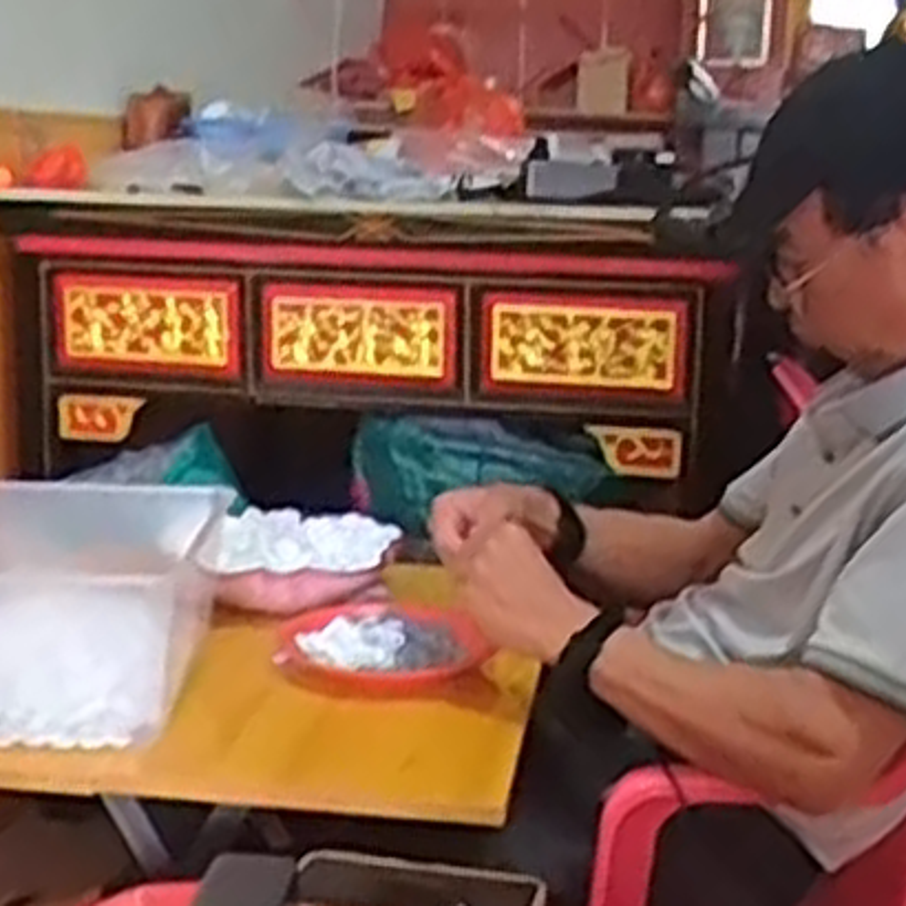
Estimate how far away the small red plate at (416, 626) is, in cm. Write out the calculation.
Opposite edges: (279, 646), (494, 648)
True size ≈ 20.0 cm
Apparent size = √((494 - 279)² + (648 - 646)²) = 215 px
Focal length ≈ 1450 px
Depth = focal length × true size / apparent size = 1450 × 20.0 / 215 = 134.9 cm
